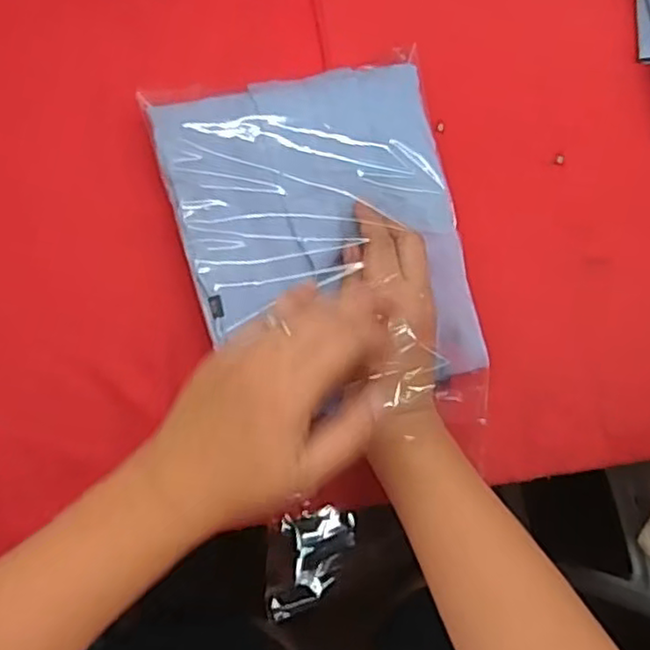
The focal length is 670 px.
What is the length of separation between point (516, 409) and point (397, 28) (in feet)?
1.113

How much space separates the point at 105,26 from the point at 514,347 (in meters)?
0.419

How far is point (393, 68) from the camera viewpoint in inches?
20.60

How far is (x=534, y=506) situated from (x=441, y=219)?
2.772 ft

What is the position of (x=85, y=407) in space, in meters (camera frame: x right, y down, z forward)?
(-0.179, 0.060, 0.544)

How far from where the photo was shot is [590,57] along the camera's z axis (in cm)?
55.2

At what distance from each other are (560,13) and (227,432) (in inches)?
18.27

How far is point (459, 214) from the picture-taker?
1.726 ft

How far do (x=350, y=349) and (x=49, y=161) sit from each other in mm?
315

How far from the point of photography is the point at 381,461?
0.455 m

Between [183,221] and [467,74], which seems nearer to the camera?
[183,221]

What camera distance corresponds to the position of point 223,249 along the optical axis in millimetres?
498

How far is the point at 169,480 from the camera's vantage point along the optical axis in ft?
1.237

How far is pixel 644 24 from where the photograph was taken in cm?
53.5

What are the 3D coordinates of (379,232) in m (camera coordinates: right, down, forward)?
(0.040, -0.067, 0.475)

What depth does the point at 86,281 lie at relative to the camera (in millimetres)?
540

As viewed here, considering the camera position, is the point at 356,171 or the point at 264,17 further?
the point at 264,17

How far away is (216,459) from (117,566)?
6.8cm

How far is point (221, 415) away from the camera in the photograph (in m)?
0.378

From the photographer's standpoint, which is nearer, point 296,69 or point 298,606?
point 298,606

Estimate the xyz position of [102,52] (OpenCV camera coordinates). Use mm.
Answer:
(-176, -219, 549)
